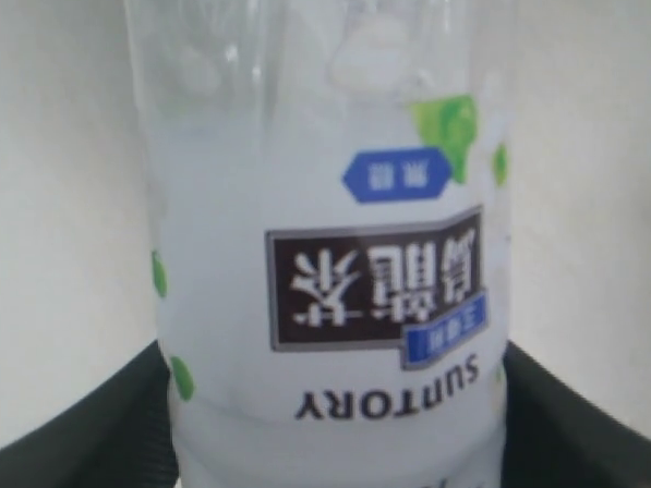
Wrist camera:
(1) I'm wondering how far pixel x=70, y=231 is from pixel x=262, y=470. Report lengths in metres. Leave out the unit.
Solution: 0.114
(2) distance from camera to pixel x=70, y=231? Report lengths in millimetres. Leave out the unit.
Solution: 156
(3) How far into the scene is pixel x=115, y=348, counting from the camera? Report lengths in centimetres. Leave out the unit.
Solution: 16.6
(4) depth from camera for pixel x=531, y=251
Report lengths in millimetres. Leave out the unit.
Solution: 139
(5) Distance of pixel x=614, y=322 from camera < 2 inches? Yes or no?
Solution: no
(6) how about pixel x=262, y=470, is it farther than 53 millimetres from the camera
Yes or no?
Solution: yes
